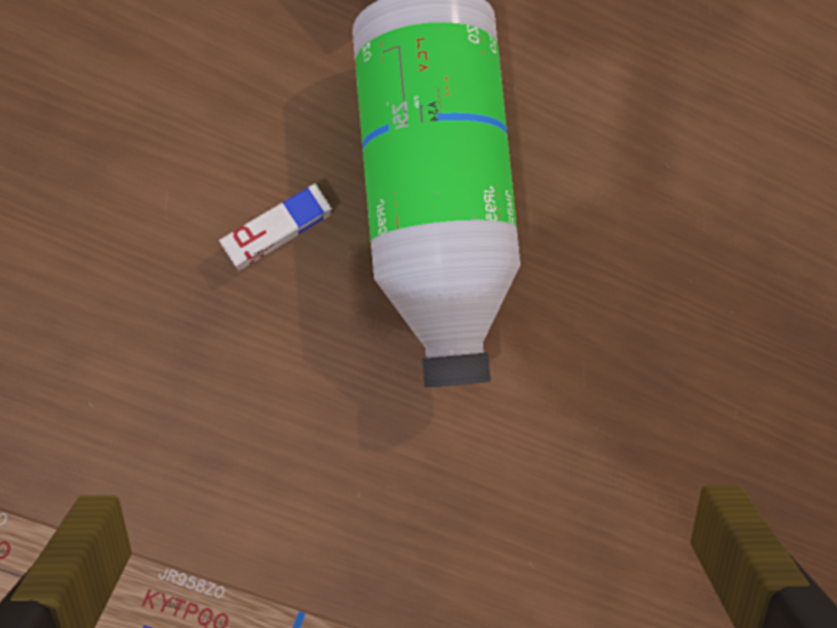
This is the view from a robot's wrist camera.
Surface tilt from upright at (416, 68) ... 69 deg
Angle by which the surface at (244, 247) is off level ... 1 deg
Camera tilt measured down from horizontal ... 79 deg
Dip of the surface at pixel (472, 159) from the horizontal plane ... 13 deg
